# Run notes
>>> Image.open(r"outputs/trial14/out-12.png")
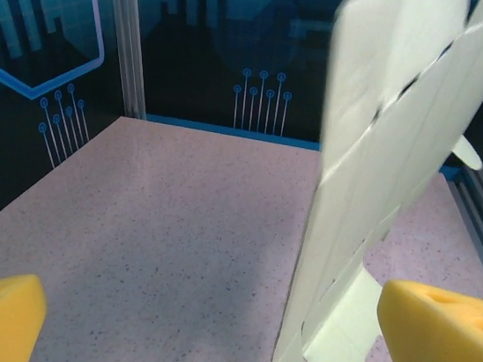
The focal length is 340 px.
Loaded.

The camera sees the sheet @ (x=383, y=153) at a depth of 0.143 m.
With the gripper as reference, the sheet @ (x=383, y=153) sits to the right.
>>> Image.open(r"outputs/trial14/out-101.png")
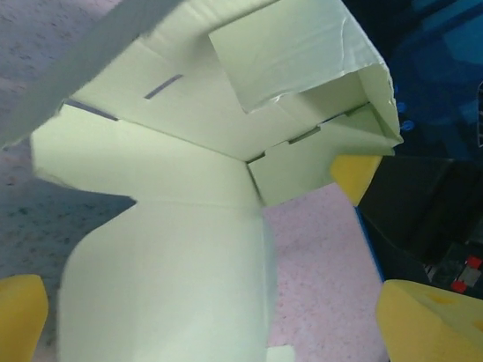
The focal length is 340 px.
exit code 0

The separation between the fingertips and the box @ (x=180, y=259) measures 0.093 m.
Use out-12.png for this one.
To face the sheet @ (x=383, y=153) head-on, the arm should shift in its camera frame up.
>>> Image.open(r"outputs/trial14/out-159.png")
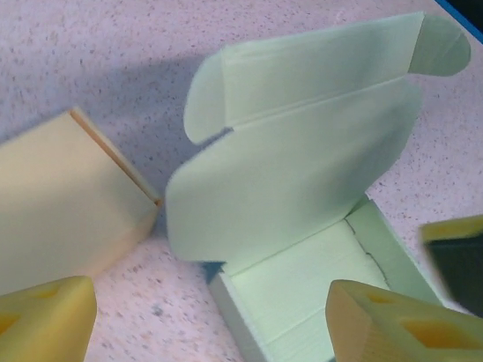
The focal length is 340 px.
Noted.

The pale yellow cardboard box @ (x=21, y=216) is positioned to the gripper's left.
